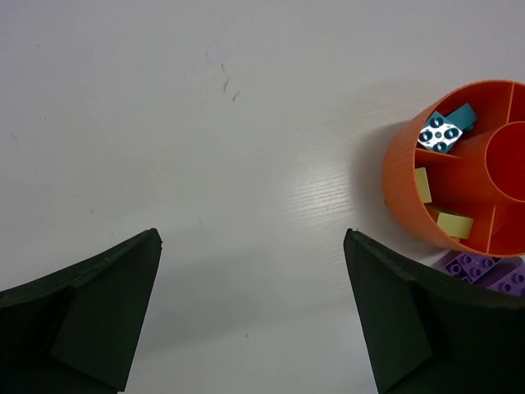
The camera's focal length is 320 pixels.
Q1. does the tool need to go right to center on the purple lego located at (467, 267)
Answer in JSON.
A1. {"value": true}

